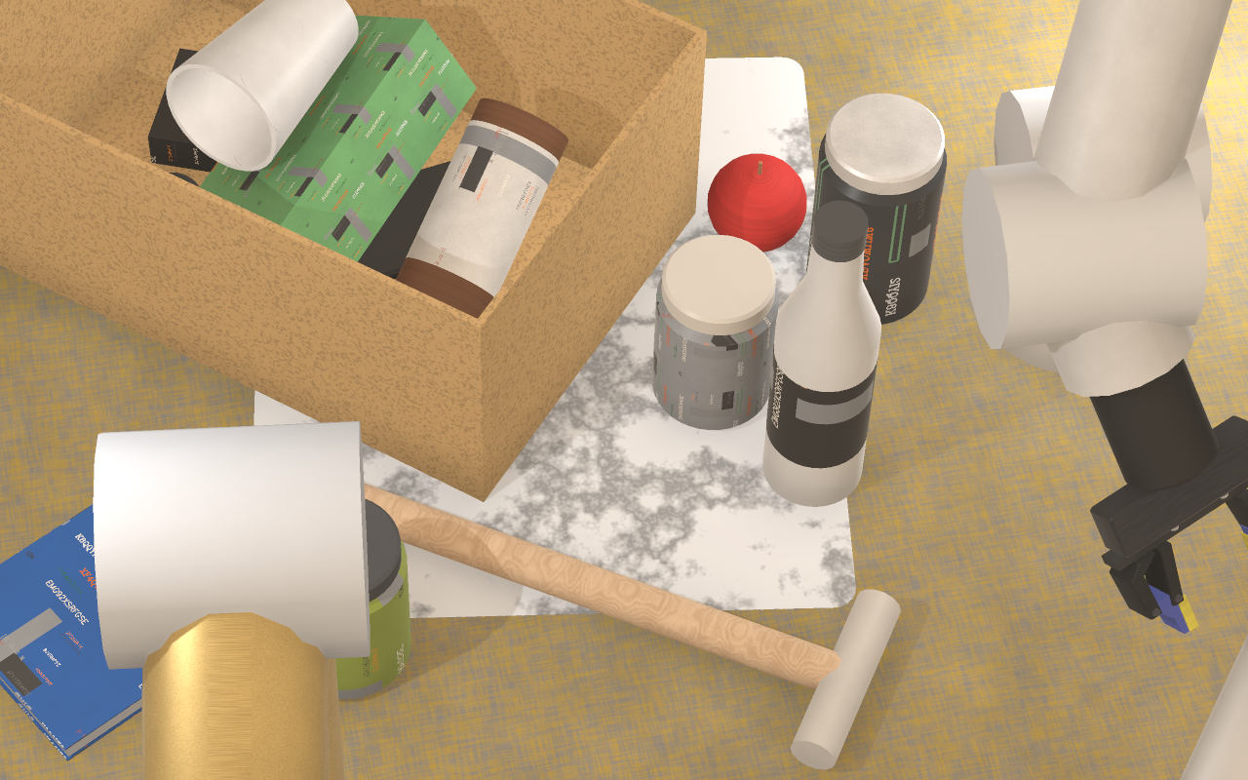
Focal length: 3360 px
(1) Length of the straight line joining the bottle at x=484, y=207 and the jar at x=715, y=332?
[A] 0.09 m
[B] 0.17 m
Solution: B
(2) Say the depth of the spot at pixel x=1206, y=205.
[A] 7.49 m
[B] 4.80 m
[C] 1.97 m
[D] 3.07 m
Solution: C
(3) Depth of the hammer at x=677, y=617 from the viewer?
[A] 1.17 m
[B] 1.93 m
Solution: B
